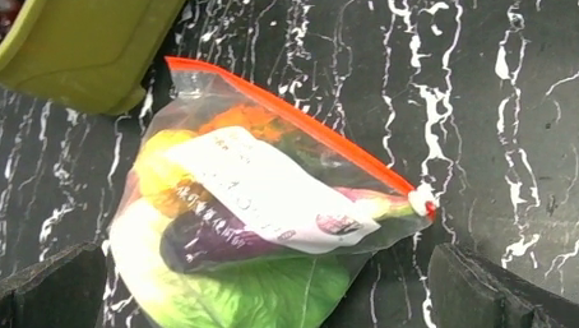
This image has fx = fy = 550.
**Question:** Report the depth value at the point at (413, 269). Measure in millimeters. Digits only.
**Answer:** 412

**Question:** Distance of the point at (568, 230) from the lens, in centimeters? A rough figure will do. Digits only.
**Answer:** 37

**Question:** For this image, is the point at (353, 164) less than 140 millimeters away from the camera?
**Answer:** No.

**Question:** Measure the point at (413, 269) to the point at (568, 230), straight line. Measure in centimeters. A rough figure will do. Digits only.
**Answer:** 11

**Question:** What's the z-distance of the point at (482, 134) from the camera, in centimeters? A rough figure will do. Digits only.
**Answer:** 41

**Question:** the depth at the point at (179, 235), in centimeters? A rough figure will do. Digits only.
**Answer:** 36

